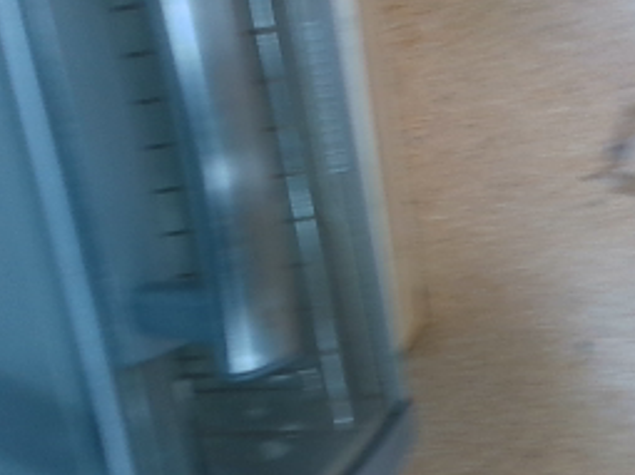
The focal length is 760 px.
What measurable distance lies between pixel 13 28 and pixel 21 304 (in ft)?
0.233

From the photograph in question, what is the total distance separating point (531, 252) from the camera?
15.80 inches

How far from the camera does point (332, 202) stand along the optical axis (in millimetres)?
335

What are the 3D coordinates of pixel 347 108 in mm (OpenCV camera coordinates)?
(13, -58, 341)

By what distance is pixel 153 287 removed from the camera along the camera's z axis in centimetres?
19.9

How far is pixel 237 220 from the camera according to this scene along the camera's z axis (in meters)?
0.169

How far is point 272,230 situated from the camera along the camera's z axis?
17.8 centimetres

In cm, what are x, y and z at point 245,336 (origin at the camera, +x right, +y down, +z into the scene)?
(-1.7, 2.3, 17.4)

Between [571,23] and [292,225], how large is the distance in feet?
0.598

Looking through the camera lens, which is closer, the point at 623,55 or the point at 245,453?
the point at 245,453

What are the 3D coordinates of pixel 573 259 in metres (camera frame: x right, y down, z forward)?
(0.132, 0.012, 0.395)

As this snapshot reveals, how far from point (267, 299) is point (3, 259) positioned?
0.076m

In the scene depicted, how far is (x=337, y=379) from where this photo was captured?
0.310 meters

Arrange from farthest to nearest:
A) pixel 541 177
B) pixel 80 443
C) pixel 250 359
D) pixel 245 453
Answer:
pixel 541 177, pixel 245 453, pixel 80 443, pixel 250 359

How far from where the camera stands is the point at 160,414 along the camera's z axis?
0.214 metres

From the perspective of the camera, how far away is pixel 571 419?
40.9 centimetres

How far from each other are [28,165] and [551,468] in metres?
0.334

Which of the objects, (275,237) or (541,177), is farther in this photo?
(541,177)

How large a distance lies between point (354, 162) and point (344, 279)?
0.053 metres

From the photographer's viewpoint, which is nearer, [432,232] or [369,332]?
[369,332]

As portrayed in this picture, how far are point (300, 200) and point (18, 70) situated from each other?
0.455ft

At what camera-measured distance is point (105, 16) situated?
201 millimetres

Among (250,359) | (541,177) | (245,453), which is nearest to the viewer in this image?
(250,359)
